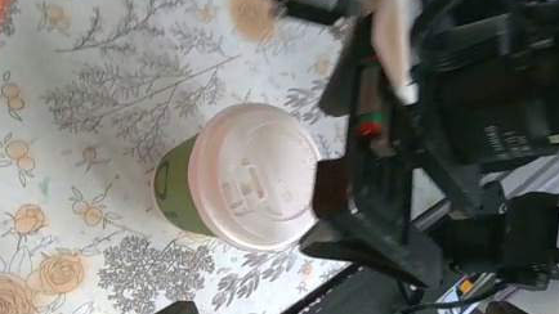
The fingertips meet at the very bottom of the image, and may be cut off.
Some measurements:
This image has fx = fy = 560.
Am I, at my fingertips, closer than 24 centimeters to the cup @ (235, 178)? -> Yes
